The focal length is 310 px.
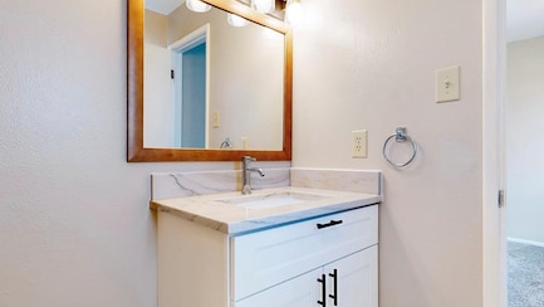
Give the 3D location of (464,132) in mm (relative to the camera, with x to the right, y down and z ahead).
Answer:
(674, -72, 1070)

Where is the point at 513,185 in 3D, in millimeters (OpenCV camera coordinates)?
(2811, 373, 3537)

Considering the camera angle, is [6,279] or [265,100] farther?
[265,100]

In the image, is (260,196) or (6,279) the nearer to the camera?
(6,279)

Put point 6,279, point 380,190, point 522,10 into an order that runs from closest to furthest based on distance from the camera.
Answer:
point 6,279, point 380,190, point 522,10

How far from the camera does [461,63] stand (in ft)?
3.55

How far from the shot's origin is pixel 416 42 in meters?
1.19

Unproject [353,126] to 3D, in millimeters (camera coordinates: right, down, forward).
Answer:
(369, -120, 1384)

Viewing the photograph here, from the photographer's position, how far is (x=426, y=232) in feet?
3.81

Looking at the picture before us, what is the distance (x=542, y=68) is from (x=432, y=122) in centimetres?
331

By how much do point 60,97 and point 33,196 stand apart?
1.01 feet

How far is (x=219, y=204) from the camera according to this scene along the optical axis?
1098 millimetres

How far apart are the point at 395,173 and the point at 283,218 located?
23.4 inches

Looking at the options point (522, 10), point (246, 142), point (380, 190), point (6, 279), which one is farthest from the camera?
point (522, 10)

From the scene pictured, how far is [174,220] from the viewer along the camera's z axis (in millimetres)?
1059

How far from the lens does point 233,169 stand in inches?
56.1

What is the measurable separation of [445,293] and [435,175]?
43 cm

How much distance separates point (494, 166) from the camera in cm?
101

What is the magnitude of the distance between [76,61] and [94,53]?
0.21 feet

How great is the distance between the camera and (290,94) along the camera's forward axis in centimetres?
163

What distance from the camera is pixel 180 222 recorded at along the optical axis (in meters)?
1.02

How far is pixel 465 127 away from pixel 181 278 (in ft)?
3.57

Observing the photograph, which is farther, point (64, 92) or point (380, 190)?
point (380, 190)
